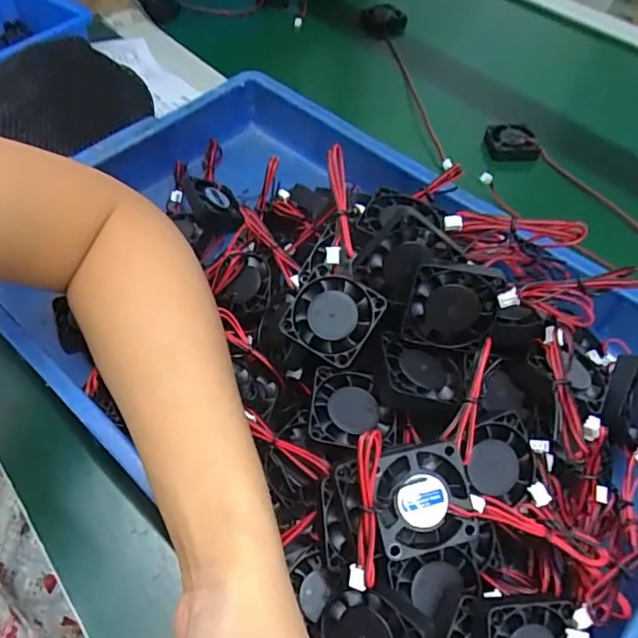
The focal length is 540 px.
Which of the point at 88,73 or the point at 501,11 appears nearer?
the point at 88,73

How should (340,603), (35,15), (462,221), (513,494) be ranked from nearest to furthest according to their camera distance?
1. (340,603)
2. (513,494)
3. (462,221)
4. (35,15)

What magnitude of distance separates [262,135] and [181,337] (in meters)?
0.293

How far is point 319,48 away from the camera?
28.91 inches

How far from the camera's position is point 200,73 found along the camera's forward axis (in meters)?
0.583

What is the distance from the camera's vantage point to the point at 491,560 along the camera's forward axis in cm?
25.0

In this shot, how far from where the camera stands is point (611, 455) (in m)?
0.295

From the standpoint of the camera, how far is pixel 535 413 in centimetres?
27.6

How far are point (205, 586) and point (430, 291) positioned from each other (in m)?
0.158

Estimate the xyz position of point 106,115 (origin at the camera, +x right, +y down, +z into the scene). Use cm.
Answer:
(-20.2, -19.1, 50.4)

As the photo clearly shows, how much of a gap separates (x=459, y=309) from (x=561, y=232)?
0.262 ft

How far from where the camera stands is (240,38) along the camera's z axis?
720 millimetres

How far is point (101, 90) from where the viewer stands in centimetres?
49.5

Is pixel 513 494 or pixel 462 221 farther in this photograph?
pixel 462 221

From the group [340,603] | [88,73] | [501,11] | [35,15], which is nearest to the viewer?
[340,603]

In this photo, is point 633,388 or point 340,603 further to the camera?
point 633,388

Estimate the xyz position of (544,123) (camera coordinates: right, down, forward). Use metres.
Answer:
(0.223, -0.196, 0.584)

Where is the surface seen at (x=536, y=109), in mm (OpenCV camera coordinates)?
(222, -216, 600)

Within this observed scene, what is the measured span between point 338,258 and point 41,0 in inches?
19.33

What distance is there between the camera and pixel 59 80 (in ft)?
1.591

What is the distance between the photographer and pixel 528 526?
23.4cm

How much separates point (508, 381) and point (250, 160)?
0.305 metres

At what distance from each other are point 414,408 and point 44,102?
0.451m
